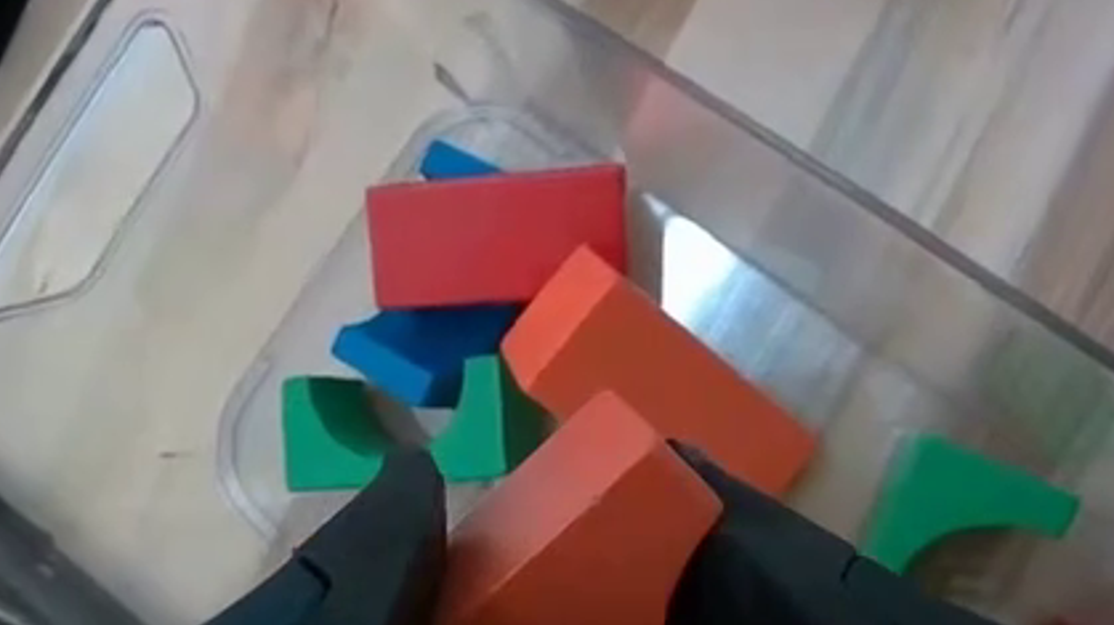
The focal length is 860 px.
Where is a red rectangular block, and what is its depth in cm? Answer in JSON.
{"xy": [495, 235], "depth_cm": 20.3}
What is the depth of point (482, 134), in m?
0.253
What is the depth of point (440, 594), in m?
0.088
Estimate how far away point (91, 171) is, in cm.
30.6
